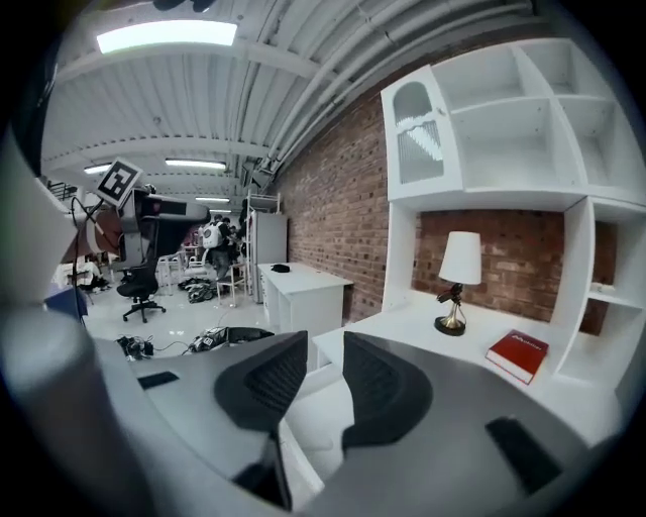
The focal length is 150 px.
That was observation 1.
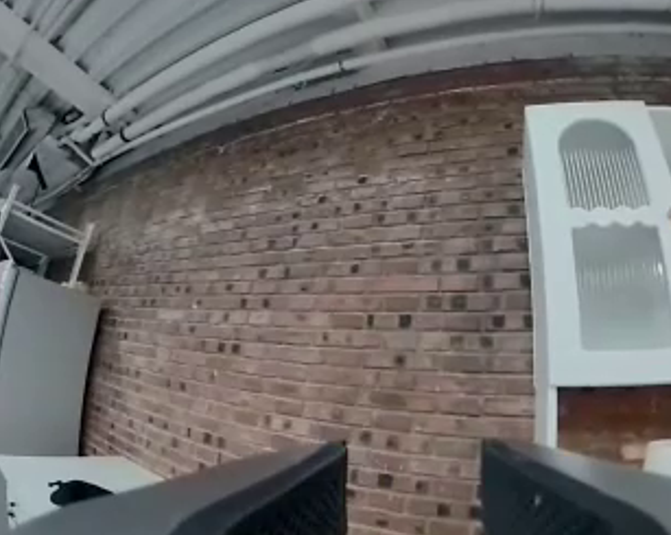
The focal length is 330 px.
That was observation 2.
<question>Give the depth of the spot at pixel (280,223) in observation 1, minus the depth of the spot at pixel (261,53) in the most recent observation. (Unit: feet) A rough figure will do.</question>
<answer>3 ft</answer>
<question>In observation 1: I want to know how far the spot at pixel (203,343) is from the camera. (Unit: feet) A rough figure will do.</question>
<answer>4 ft</answer>
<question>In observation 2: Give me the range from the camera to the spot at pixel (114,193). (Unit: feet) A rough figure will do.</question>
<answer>8 ft</answer>
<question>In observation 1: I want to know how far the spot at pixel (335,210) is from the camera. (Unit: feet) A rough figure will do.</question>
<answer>5 ft</answer>
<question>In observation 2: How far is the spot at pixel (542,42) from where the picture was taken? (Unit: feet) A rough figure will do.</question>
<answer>3 ft</answer>
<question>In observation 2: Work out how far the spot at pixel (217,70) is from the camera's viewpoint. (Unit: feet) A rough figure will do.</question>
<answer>6 ft</answer>
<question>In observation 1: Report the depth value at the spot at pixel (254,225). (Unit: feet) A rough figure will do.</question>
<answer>8 ft</answer>
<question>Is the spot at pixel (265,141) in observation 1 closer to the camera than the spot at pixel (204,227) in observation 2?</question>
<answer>No</answer>
